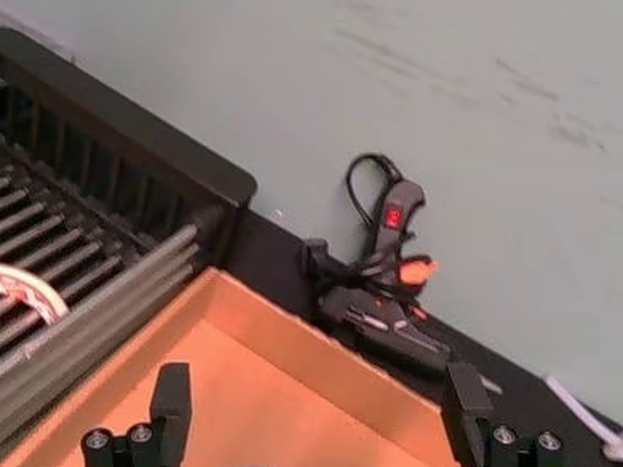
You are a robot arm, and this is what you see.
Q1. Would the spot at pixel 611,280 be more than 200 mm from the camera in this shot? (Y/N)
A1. Y

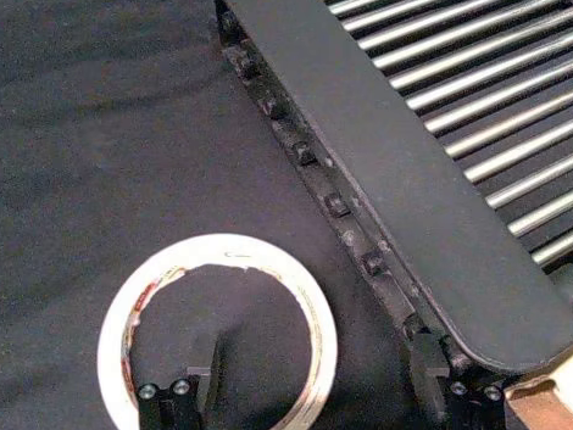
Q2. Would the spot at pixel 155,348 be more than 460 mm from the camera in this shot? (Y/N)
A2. N

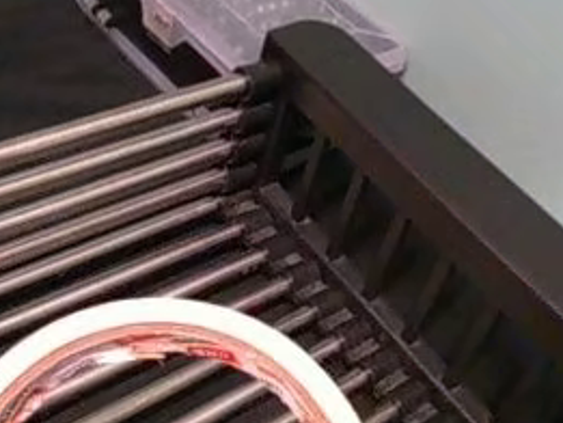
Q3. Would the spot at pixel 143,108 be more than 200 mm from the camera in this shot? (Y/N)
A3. Y

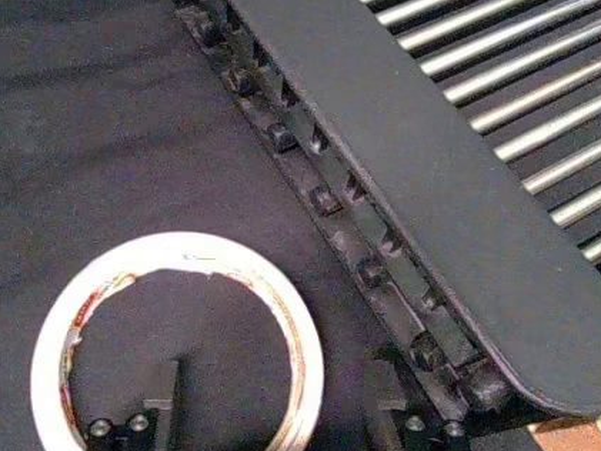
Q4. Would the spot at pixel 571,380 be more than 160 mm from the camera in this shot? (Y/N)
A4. N

